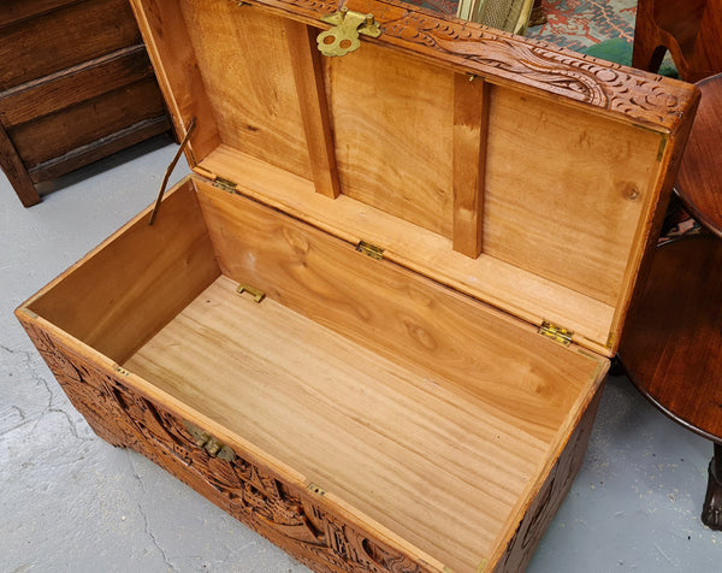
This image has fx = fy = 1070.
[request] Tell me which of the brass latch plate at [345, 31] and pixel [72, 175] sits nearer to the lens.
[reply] Should be the brass latch plate at [345, 31].
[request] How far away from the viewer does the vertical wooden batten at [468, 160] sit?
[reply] It's roughly 6.7 ft from the lens.
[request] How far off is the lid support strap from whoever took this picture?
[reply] That's 7.8 ft.
